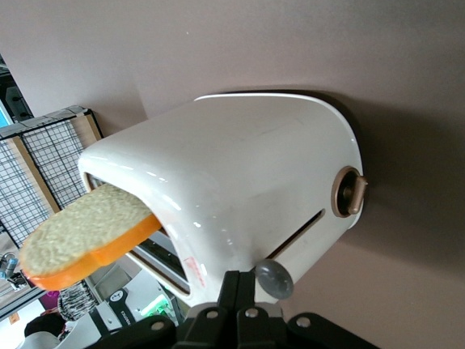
**Question:** Distance of the stiff grey button seen at (273,278) from the lens in metres? Round it.
**Answer:** About 0.17 m

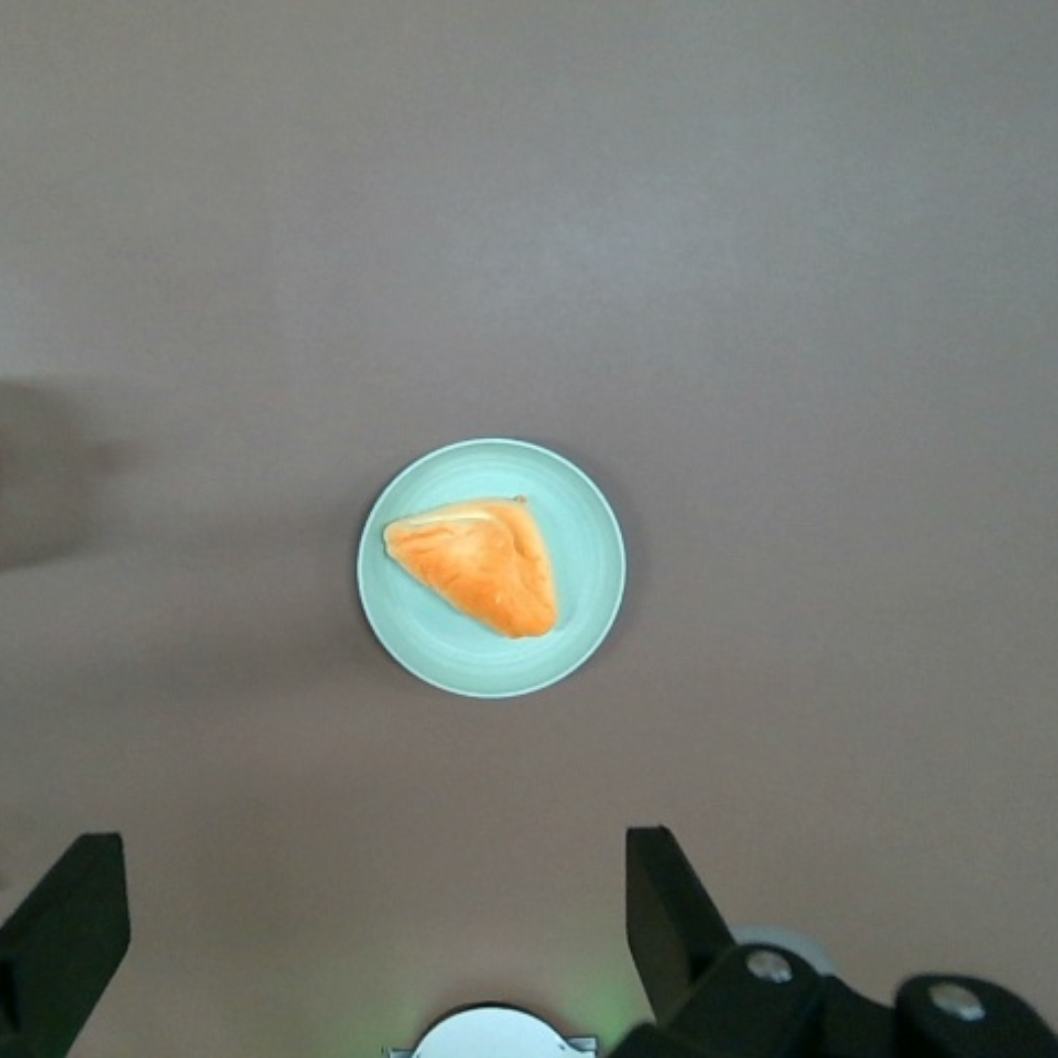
**Question:** Distance of the plate seen at (435,640) from the lens in metres? Round it.
**Answer:** About 0.66 m

